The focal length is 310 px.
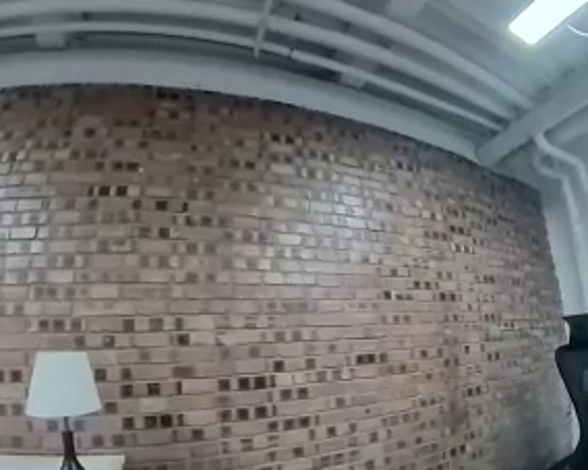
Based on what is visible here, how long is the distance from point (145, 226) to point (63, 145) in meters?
0.565

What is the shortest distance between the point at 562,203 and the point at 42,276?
11.514ft

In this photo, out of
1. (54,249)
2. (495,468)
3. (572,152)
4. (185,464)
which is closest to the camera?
(185,464)

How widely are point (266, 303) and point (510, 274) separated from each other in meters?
1.703

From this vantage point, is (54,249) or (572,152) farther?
(572,152)

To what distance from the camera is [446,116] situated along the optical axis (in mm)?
2179

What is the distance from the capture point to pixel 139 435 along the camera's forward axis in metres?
0.907

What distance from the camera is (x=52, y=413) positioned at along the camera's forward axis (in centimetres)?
61.8

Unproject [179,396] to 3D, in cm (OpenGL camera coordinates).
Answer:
(-43.6, -57.1, -100.9)

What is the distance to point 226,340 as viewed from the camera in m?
1.144

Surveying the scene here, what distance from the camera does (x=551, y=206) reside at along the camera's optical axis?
90.66 inches

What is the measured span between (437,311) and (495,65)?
1911mm

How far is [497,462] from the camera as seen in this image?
1.276m

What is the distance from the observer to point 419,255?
1613mm

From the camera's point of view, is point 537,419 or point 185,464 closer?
point 185,464

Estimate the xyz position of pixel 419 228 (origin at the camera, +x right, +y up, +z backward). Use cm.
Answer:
(69.6, 5.3, -168.8)

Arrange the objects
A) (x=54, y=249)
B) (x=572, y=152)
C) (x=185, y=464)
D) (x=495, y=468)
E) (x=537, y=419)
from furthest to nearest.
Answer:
(x=572, y=152)
(x=537, y=419)
(x=495, y=468)
(x=54, y=249)
(x=185, y=464)

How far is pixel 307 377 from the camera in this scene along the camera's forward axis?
117.8 cm

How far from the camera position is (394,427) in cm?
119.5

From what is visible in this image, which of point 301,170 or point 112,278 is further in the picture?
point 301,170

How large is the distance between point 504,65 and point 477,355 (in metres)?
2.100

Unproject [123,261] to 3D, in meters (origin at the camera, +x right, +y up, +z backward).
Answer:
(-0.660, -0.081, -1.144)

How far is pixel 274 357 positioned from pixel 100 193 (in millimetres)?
983
